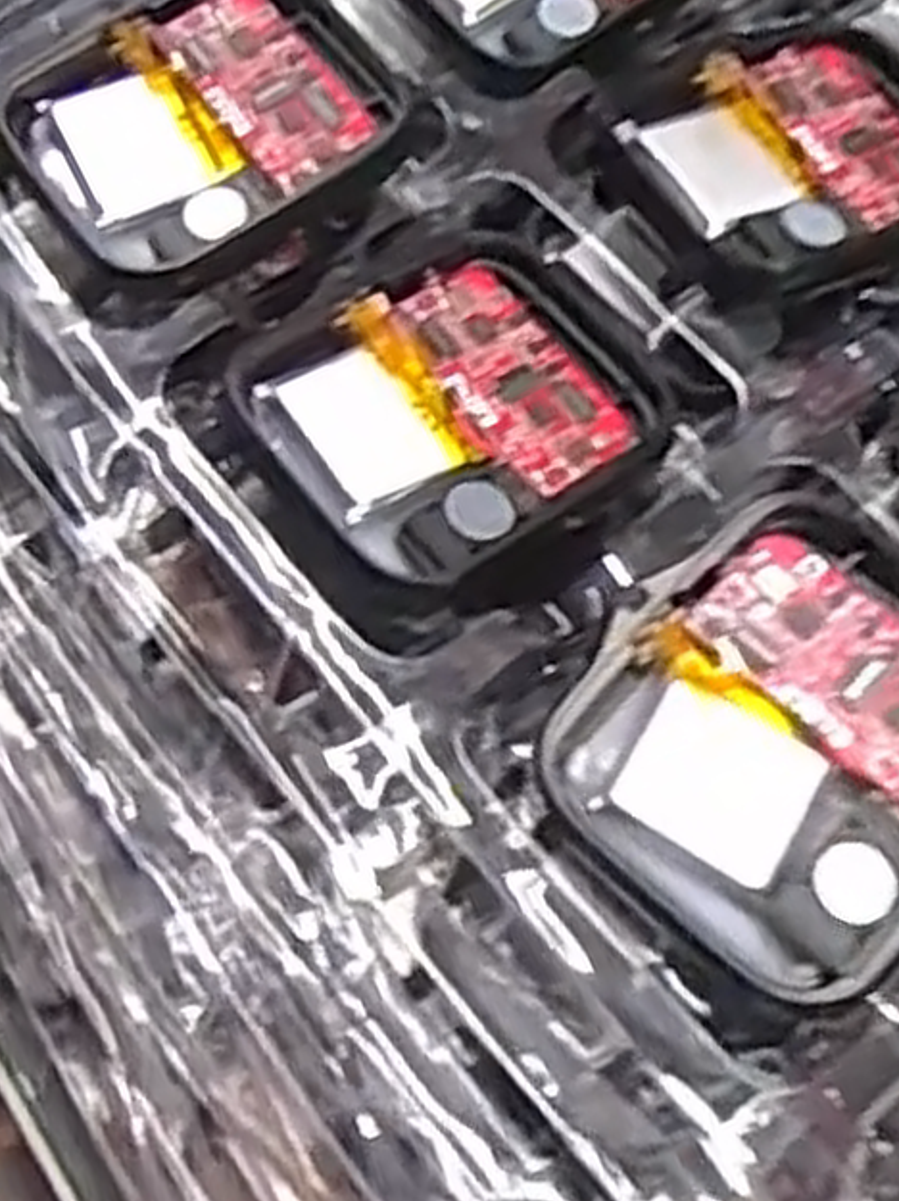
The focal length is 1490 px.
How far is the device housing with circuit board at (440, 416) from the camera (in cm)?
16.3
